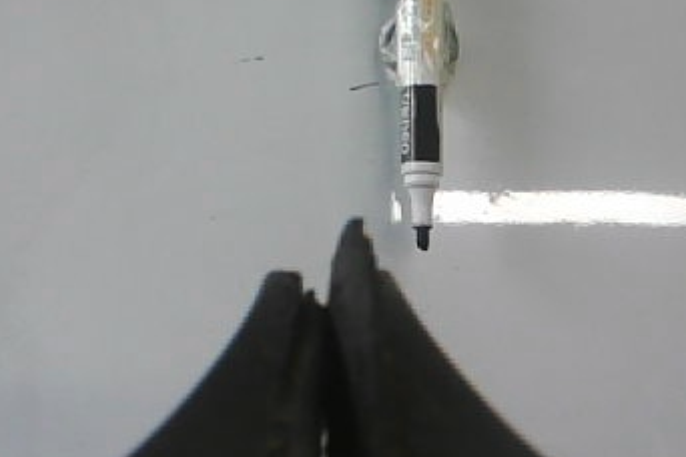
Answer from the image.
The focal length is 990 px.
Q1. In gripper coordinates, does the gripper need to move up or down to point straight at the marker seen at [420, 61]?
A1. down

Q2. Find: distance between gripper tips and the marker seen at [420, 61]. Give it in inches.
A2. 9.5 in

